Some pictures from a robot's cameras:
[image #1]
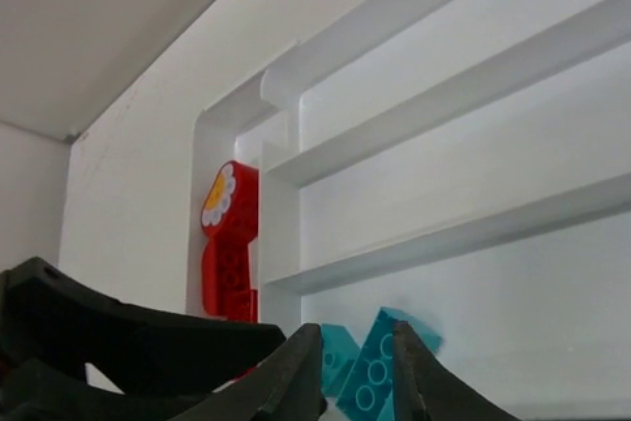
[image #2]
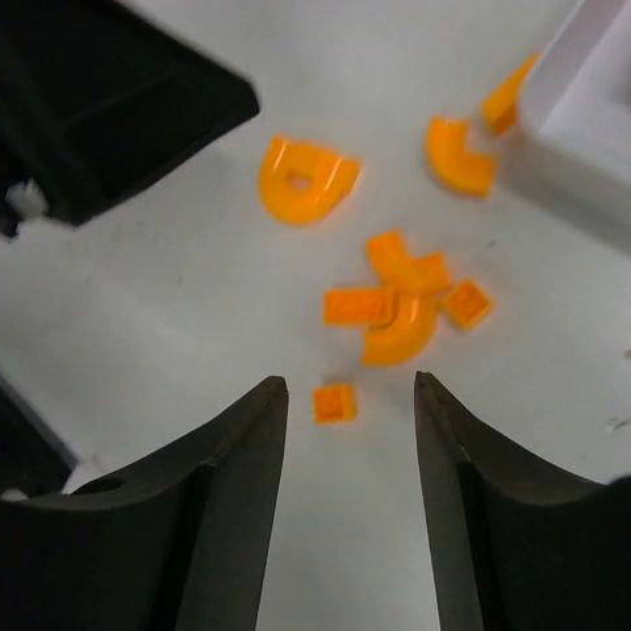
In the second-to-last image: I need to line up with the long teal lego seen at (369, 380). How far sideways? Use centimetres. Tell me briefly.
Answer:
Maybe 0.3 cm to the right.
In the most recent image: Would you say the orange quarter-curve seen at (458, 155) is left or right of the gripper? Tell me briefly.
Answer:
right
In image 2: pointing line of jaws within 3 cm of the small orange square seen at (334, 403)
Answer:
No
